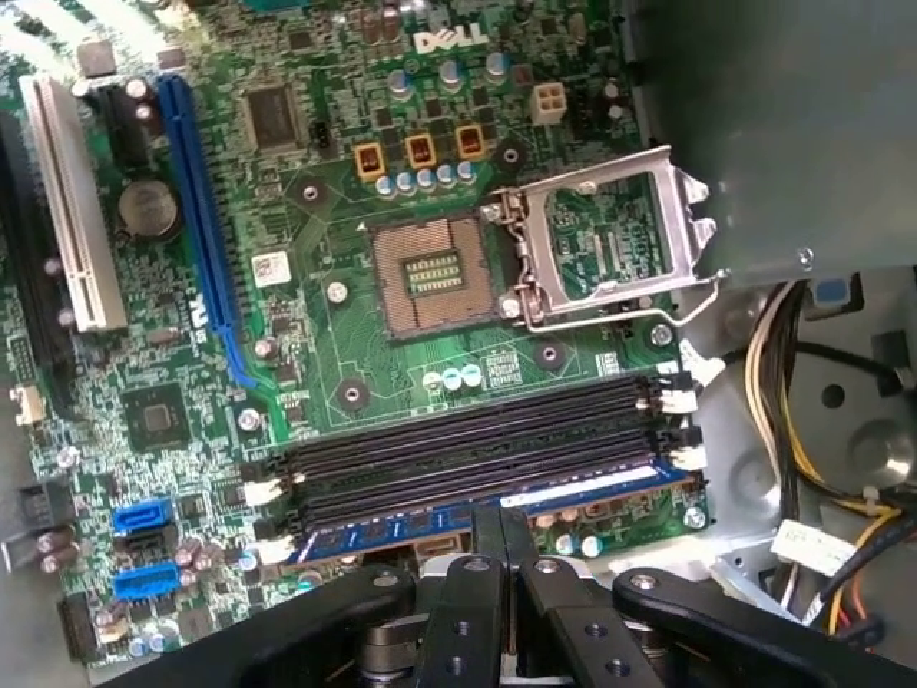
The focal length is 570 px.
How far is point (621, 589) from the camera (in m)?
0.106
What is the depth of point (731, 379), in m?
0.228
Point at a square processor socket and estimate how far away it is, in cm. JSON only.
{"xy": [429, 273], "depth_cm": 21.0}
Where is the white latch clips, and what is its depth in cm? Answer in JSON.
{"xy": [684, 455], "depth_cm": 20.1}
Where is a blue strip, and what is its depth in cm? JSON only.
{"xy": [414, 533], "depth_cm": 18.9}
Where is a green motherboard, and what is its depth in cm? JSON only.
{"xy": [331, 307], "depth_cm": 21.0}
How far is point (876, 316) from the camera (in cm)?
23.1
